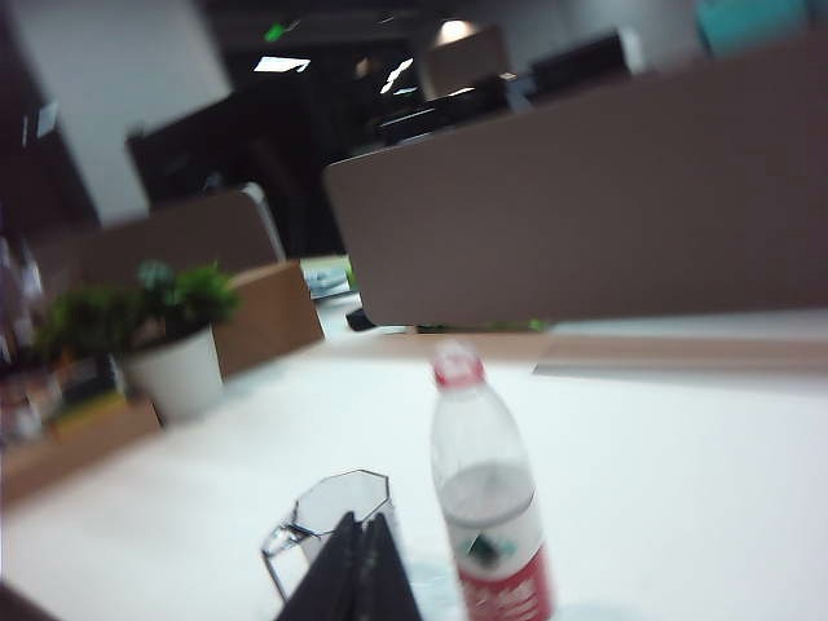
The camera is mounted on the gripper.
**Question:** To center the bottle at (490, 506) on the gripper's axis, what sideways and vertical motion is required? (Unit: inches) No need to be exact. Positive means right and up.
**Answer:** +2, -8

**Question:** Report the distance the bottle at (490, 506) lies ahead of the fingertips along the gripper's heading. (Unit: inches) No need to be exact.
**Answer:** 7

